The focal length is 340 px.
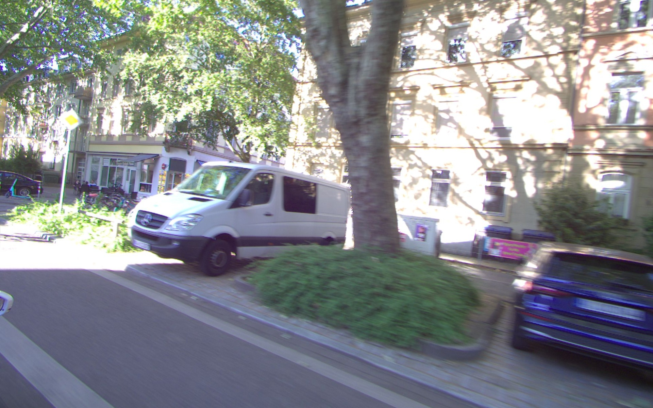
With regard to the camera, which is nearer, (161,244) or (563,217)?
(161,244)

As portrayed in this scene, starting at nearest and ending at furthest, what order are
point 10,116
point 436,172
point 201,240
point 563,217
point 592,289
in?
point 592,289 → point 201,240 → point 563,217 → point 436,172 → point 10,116

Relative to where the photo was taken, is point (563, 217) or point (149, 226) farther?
point (563, 217)

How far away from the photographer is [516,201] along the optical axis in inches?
568

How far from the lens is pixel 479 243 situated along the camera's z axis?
14.1 meters

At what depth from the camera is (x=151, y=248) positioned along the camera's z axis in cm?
590

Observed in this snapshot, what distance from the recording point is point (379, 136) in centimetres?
534

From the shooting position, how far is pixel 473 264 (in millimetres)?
12030

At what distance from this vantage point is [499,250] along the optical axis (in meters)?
11.6

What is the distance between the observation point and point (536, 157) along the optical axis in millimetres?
14148

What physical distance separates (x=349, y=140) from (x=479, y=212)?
11.7m

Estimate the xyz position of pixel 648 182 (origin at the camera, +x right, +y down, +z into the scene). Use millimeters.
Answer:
(11685, -1070, 12246)

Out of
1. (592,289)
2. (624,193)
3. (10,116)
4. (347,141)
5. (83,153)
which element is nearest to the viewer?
(592,289)

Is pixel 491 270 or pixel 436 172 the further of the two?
pixel 436 172

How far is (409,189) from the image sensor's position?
16.9 m

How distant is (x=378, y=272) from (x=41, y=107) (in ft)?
170

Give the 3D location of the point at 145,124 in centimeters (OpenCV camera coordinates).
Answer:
(-1034, -486, 1904)

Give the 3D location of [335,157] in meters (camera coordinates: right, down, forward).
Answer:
(0.45, -3.07, 19.25)

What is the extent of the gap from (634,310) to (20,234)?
39.9 ft

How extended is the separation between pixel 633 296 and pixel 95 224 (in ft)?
33.6

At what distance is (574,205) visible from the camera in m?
10.3

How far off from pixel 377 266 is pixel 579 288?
2418 millimetres

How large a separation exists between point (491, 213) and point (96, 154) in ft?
119
